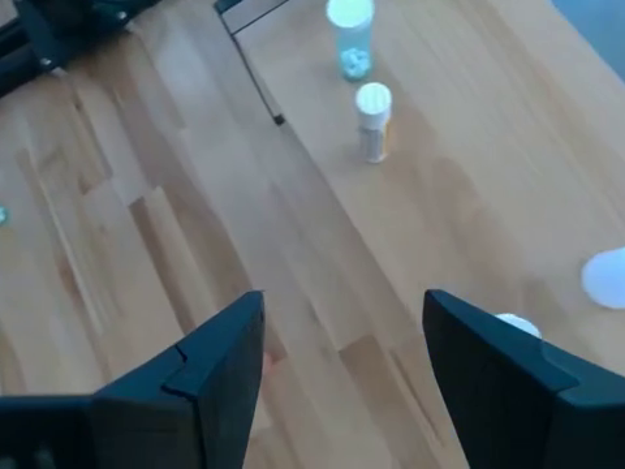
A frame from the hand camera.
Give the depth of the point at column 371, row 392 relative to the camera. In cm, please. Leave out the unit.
40.0
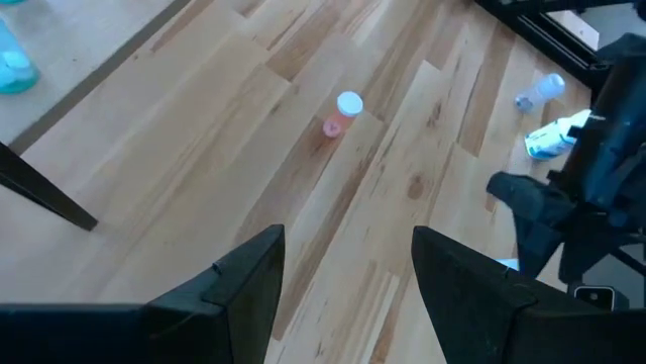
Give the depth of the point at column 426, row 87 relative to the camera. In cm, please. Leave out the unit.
46.3
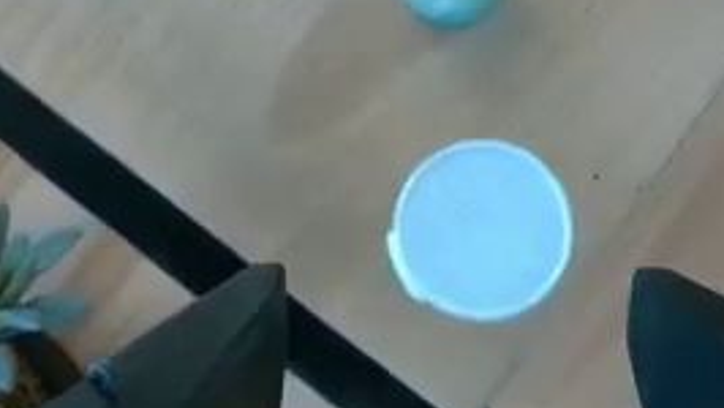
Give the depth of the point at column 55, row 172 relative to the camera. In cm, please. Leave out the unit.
16.3
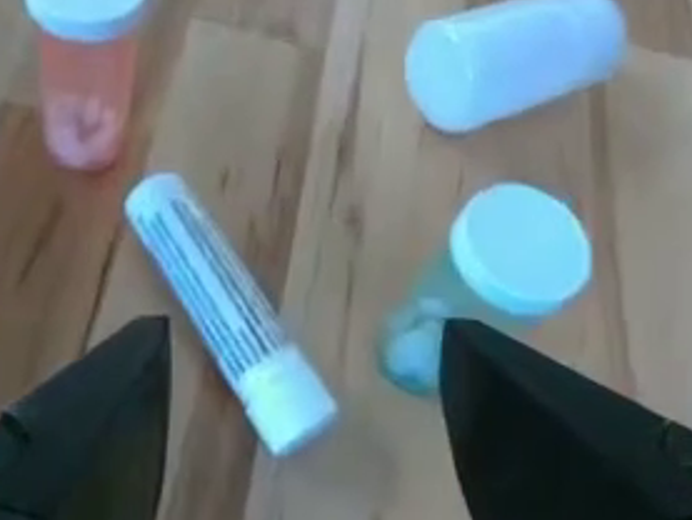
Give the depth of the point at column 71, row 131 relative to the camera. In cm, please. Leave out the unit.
19.7
